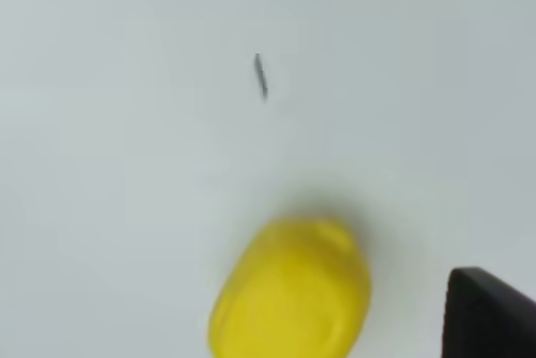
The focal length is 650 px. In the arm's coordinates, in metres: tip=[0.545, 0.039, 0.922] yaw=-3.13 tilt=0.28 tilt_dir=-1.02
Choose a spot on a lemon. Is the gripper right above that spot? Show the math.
Lemon: at (290, 315)
Where the gripper would land: (246, 146)
Gap right in the image ≈ 0.021 m
Gap up in the image ≈ -0.062 m
Image right, in the arm's axes = (cos(yaw), sin(yaw)) = (cos(-3.13), sin(-3.13)) = (-1.000, -0.012)
Image up, in the arm's axes = (-sin(yaw), cos(yaw)) = (0.012, -1.000)
Move = gap right × image right + gap up × image up = 0.021 × (-1.000, -0.012) + (-0.062) × (0.012, -1.000) = (-0.022, 0.062) m
New position = tip + move = (0.545, 0.039) + (-0.022, 0.062) = (0.523, 0.101) m
Distance to move = √((-0.022)² + 0.062²) = 0.066 m
Lined up (within 0.02 m)? 0.066 ≥ 0.02, so no
